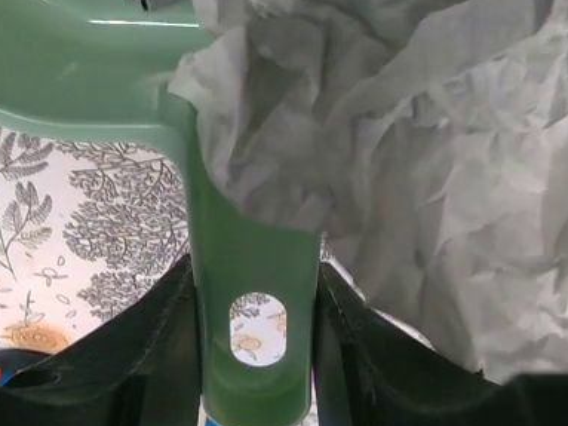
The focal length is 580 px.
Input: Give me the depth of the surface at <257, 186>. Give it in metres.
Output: It's 0.107 metres away.
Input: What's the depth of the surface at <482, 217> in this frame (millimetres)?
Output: The depth is 112 millimetres.
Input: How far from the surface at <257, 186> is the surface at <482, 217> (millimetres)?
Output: approx 43 millimetres
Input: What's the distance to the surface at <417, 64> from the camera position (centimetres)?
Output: Approximately 10.9 centimetres.
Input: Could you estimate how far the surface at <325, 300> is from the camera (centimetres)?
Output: Looks like 11.3 centimetres.
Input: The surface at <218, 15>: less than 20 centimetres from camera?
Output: yes
